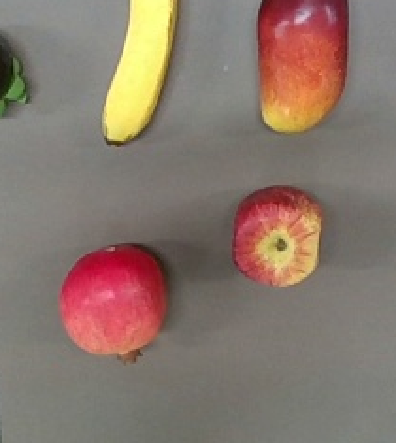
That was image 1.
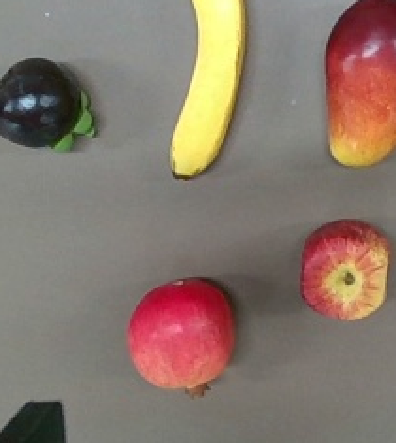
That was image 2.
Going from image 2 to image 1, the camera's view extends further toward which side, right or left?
Right
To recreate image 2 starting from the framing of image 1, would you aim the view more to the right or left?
Left
